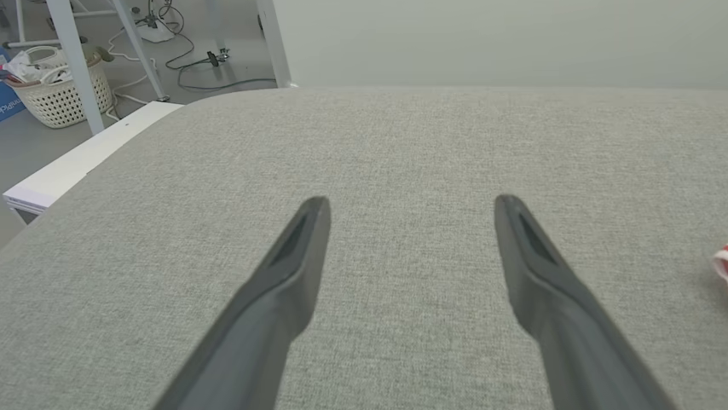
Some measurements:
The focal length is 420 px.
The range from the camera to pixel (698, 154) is 10.4 in.
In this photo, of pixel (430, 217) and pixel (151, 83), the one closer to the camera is pixel (430, 217).
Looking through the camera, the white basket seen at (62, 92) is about 48.8 in away.
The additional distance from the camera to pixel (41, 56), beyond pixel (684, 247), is 45.4 in.
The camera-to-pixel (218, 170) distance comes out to 13.0 in.
